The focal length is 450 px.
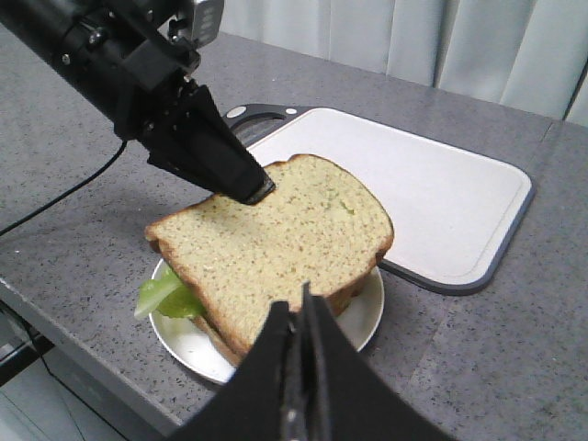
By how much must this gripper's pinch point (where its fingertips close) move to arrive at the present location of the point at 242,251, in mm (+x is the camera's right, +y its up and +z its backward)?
(-35, 5, -181)

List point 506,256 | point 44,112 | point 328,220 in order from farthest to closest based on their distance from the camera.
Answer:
point 44,112, point 506,256, point 328,220

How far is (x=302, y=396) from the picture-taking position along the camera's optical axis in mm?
100

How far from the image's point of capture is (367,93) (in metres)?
0.711

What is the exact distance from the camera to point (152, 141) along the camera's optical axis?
0.939 feet

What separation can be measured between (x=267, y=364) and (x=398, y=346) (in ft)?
0.916

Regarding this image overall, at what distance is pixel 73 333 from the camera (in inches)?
13.37

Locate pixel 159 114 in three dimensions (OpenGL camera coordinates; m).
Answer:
(-0.081, 0.058, -0.278)

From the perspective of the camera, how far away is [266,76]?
75.4 centimetres

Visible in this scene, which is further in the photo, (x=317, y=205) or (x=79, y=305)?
(x=79, y=305)

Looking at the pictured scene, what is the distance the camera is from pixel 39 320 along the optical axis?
0.363 metres

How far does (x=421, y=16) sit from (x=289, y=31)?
0.259 meters

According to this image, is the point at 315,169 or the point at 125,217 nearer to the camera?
the point at 315,169

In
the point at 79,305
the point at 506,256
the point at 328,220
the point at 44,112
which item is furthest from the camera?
the point at 44,112

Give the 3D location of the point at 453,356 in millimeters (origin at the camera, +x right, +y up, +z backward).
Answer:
(118, -107, -333)

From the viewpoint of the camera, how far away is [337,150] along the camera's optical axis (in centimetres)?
55.4

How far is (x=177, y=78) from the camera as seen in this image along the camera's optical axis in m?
0.271

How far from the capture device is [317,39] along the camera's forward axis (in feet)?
2.685

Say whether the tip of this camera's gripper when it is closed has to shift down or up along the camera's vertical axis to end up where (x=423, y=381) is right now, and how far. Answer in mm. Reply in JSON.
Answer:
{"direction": "down", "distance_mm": 87}

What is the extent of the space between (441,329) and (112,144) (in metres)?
0.433

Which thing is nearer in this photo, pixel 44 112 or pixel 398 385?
pixel 398 385

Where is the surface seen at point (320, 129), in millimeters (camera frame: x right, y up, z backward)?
(38, 107, -599)

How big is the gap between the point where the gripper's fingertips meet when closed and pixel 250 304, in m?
0.164

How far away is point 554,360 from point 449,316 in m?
0.076

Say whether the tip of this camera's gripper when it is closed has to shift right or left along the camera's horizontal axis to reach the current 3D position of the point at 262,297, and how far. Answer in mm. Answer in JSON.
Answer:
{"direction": "left", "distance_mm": 21}

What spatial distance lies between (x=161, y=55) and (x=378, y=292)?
0.230 m

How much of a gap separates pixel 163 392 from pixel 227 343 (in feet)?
0.213
